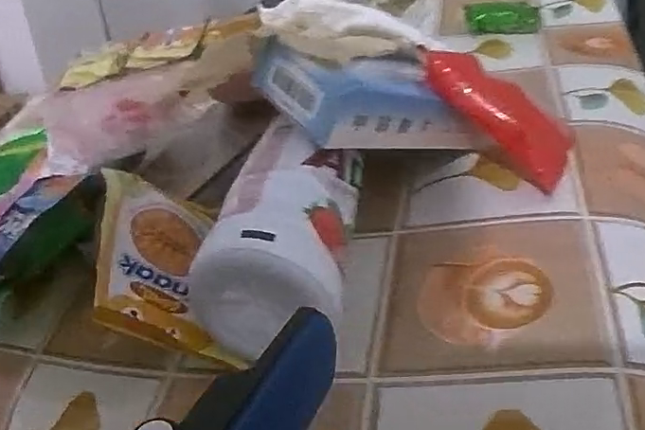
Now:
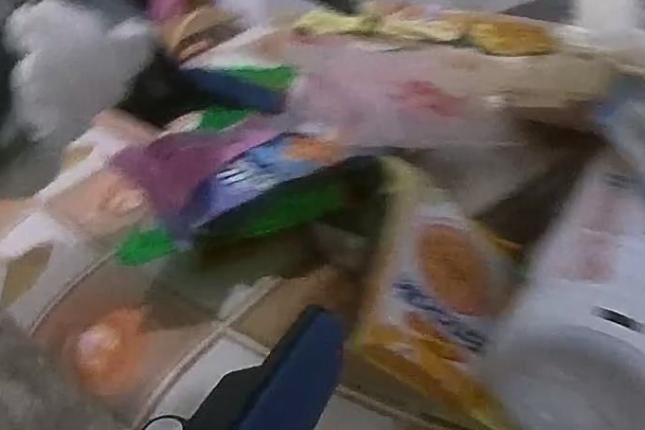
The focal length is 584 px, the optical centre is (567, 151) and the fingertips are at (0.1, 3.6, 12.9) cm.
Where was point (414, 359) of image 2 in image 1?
[143, 318]
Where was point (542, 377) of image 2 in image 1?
[222, 301]
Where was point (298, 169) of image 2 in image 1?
[47, 203]
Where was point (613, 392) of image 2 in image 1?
[277, 298]
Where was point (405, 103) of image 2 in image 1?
[115, 121]
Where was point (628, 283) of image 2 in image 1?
[275, 206]
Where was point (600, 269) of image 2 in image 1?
[252, 201]
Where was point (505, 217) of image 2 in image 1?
[217, 189]
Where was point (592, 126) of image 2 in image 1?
[257, 91]
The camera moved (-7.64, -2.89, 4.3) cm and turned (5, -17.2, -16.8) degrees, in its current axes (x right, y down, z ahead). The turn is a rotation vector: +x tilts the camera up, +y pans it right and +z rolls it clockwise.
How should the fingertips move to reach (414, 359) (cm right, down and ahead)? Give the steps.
Same point in image 1: (143, 318)
Lens distortion: too large to triangulate
Estimated depth ≈ 17.2 cm
Right of the camera ≈ -4.8 cm
Down from the camera ≈ 6.6 cm
Offset = (right, down, depth) - fingertips = (-4.8, 6.6, 17.2) - (0.1, 3.6, 12.9) = (-4.9, 3.0, 4.3) cm
Would closing now pinch that exact spot? no
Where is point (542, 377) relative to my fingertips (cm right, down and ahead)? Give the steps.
Same point in image 1: (222, 301)
Lens distortion: too large to triangulate
Estimated depth ≈ 17.5 cm
Right of the camera ≈ -0.8 cm
Down from the camera ≈ 7.2 cm
Offset = (right, down, depth) - fingertips = (-0.8, 7.2, 17.5) - (0.1, 3.6, 12.9) = (-0.9, 3.6, 4.6) cm
Would closing now pinch that exact spot? no
